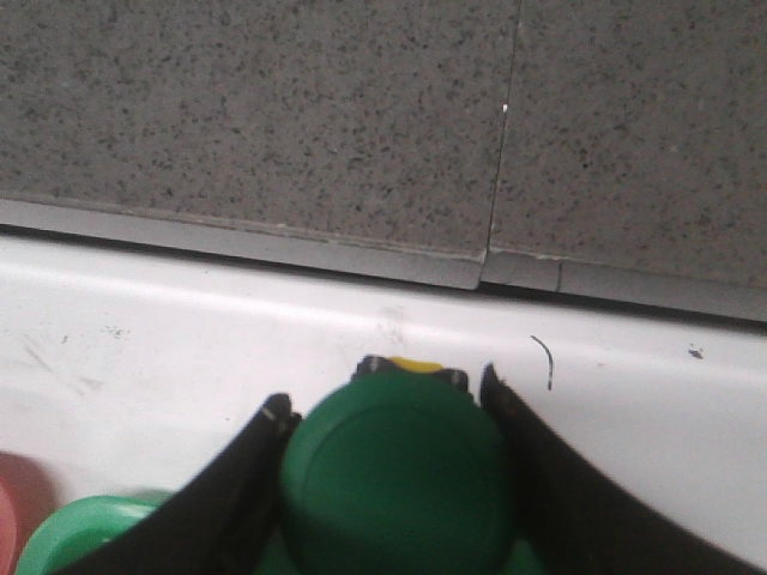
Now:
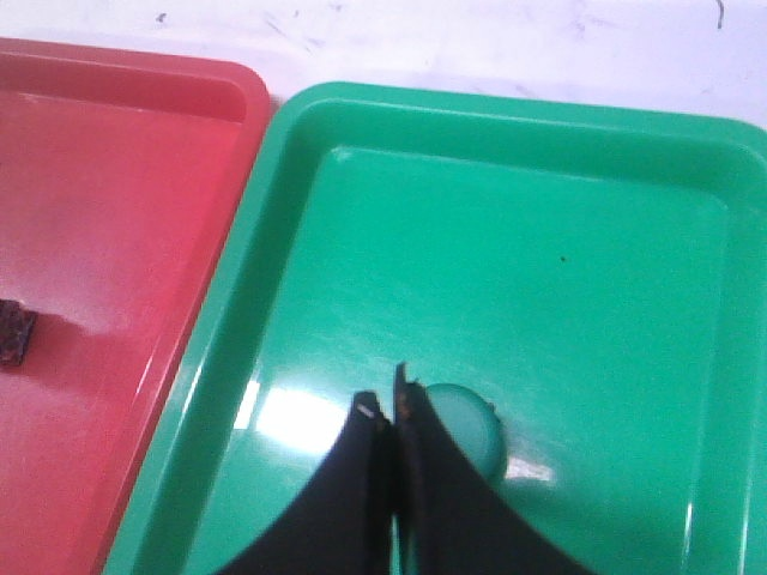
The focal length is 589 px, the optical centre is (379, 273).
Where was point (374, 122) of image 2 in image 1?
hidden
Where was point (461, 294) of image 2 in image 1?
out of view
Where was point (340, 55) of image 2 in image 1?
[122, 405]
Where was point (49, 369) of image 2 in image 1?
out of view
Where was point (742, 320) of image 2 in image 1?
out of view
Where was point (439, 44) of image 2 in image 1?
[242, 395]
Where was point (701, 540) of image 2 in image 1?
out of view
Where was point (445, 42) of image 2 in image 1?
[249, 392]
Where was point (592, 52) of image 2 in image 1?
hidden
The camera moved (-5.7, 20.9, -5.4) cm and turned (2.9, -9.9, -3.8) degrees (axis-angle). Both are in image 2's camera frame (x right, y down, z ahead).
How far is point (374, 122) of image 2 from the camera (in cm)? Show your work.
Match in image 1: hidden, so can't triangulate
Depth ≈ 32.1 cm
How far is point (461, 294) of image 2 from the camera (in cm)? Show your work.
Match in image 1: out of view, so can't triangulate
Depth ≈ 29.8 cm
